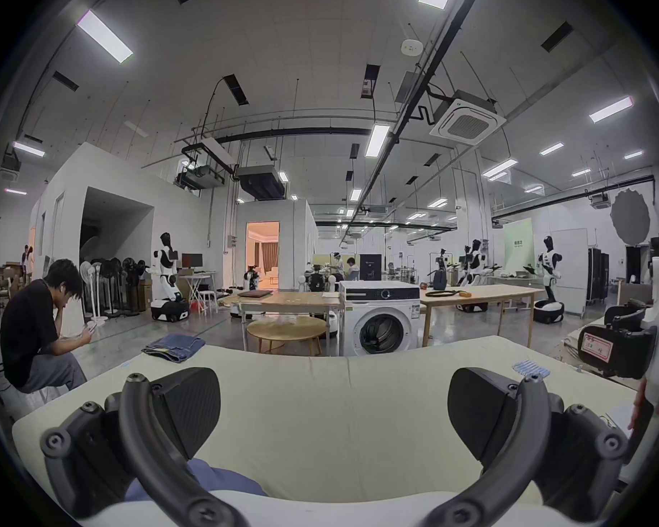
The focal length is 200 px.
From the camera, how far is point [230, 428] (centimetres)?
I'd say 39 cm.
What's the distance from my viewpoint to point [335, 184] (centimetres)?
944 cm or so.
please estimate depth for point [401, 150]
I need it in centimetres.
It's about 670 cm away.
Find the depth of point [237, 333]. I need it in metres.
2.71 m.
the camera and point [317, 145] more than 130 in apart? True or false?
true
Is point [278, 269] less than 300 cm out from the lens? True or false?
false
